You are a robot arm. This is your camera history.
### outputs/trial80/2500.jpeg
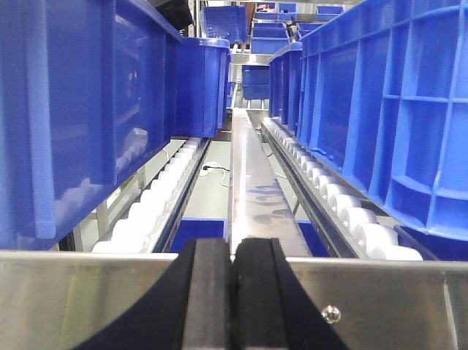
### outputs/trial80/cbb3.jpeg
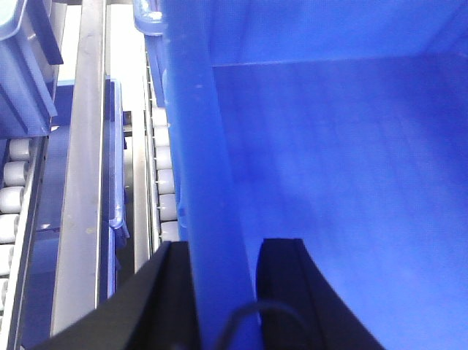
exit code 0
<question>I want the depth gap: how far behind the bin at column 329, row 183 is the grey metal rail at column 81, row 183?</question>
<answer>about 3.9 inches</answer>
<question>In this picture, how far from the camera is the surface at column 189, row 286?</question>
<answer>about 3.7 inches</answer>
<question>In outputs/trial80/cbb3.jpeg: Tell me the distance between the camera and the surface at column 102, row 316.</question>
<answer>about 3.0 inches</answer>
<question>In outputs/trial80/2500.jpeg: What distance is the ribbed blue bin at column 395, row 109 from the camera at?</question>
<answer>about 10.0 inches</answer>
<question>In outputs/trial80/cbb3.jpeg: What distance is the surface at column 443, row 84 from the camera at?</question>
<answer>about 13.5 inches</answer>
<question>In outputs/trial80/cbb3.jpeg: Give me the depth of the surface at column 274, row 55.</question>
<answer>about 12.8 inches</answer>
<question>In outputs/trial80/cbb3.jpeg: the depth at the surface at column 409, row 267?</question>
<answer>about 10.7 inches</answer>
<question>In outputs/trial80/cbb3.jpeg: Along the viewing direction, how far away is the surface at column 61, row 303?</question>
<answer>about 12.7 inches</answer>
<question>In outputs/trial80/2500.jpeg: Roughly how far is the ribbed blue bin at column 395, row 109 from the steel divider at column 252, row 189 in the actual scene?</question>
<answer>about 6.1 inches</answer>
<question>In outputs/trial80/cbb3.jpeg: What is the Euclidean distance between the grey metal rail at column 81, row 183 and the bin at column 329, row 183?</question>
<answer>about 10.2 inches</answer>
